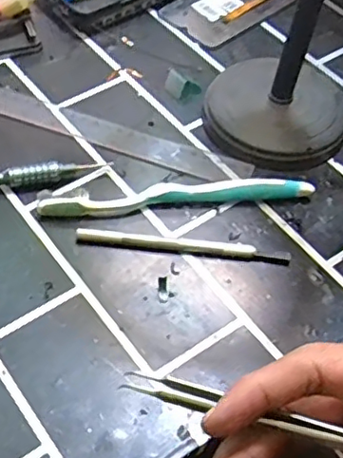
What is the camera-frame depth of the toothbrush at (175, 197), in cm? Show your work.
Edge pixels: (36, 210), (310, 183)
Physical size across the view ~ 18.9 cm
Apparent size = sqrt((310 - 36)**2 + (210 - 183)**2) = 275 px
Focal length ~ 600 px
Distance from the camera = focal length * physical size / apparent size = 600 * 18.9 / 275 = 41.2 cm
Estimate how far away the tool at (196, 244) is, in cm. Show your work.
Edge pixels: (76, 235), (291, 257)
Physical size across the view ~ 14.2 cm
Apparent size = sqrt((291 - 76)**2 + (257 - 235)**2) = 216 px
Distance from the camera = focal length * physical size / apparent size = 600 * 14.2 / 216 = 39.4 cm
